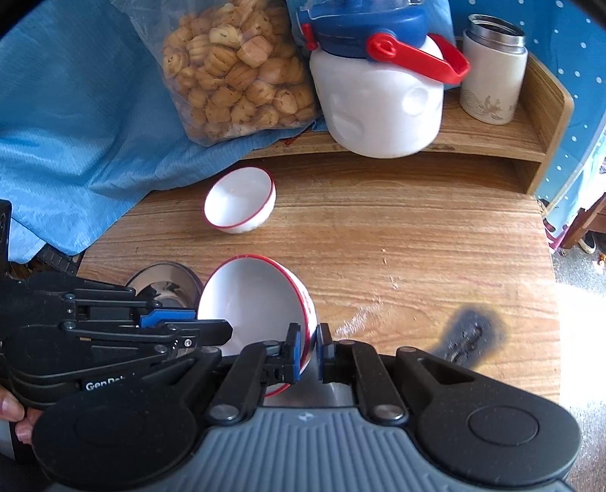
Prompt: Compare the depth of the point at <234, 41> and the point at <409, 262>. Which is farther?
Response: point at <409, 262>

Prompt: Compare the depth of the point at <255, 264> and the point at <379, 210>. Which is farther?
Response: point at <379, 210>

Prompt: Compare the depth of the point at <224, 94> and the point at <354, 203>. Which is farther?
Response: point at <354, 203>

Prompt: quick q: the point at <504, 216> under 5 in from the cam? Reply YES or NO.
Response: NO

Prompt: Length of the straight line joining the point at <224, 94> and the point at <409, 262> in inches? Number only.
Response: 9.6

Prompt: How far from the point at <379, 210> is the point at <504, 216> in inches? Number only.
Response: 5.7

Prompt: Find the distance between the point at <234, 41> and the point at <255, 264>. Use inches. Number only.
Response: 7.7

